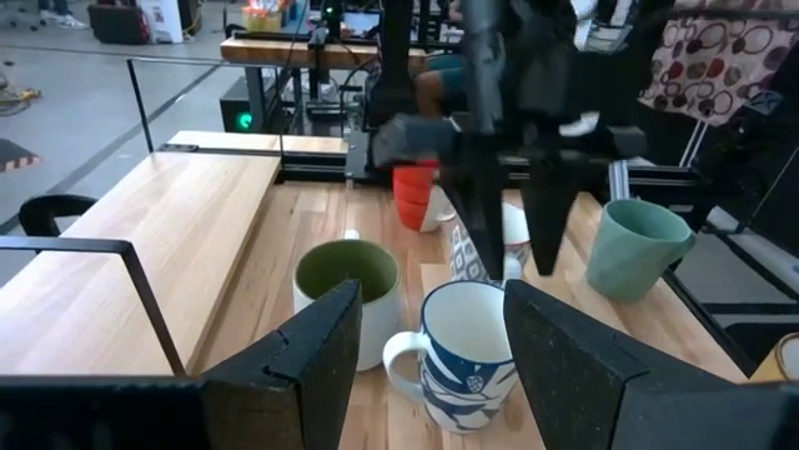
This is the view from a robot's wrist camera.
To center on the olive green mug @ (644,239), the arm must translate right.
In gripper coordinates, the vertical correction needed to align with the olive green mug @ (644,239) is 9.7 centimetres down.
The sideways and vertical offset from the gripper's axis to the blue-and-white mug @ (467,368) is 3.3 centimetres to the right and 12.5 centimetres down.
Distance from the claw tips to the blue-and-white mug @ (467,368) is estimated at 18.1 centimetres.
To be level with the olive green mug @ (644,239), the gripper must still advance 29.2 centimetres.
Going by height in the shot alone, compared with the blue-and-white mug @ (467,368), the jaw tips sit higher.
